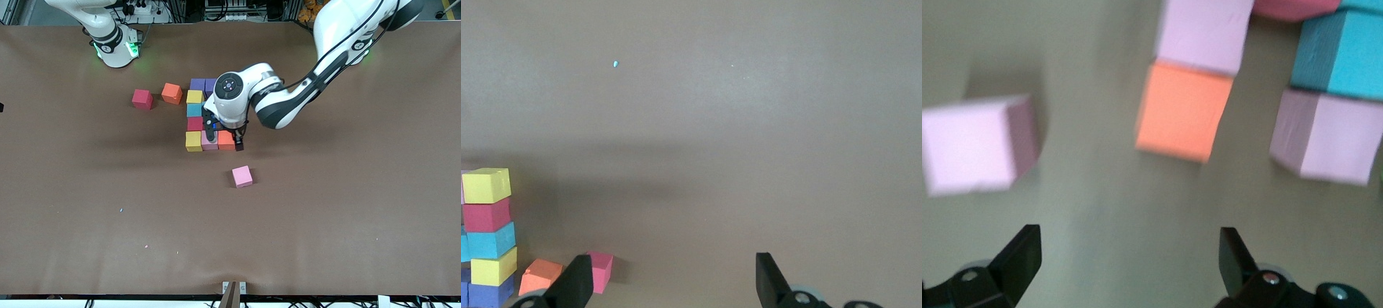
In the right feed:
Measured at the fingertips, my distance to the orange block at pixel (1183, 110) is 4.1 in.
